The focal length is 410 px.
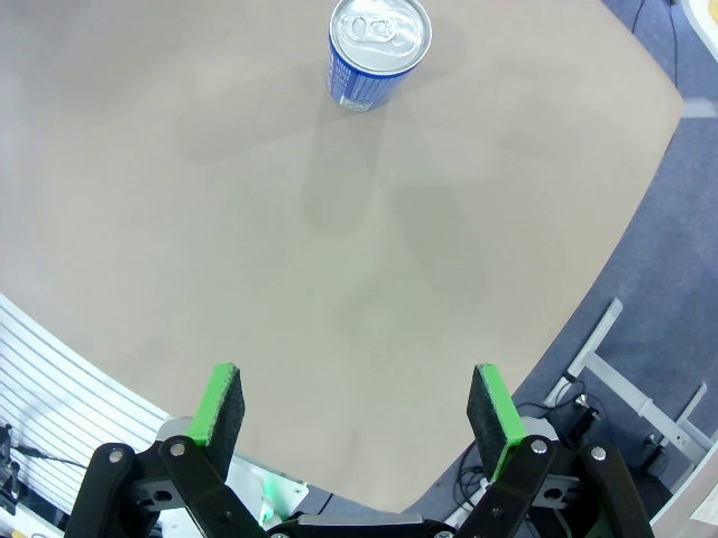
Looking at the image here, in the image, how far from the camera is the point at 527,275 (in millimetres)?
367

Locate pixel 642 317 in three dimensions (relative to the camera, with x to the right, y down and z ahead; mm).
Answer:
(1178, 171, 1420)

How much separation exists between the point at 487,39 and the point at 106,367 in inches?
19.03

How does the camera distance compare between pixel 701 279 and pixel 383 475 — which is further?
pixel 701 279

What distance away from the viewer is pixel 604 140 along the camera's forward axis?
339mm

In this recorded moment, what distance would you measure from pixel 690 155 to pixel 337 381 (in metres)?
1.76

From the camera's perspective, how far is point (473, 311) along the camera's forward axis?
37.2 centimetres

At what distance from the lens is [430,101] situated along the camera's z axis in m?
0.32

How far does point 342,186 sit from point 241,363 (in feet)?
0.61

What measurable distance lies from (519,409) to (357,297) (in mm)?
1376

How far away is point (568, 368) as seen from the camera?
1.43m

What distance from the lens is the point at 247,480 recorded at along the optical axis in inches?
20.88

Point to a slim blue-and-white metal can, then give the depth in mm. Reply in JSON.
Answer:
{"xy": [378, 52], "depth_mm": 187}

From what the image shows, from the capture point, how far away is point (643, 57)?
0.32m

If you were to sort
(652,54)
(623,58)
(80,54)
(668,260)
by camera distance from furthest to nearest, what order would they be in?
(668,260) > (652,54) > (623,58) > (80,54)

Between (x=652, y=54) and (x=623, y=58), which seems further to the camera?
(x=652, y=54)

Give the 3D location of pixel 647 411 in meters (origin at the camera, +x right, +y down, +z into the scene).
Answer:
(0.894, 0.420, 1.000)

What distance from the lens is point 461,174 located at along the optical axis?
1.107 feet
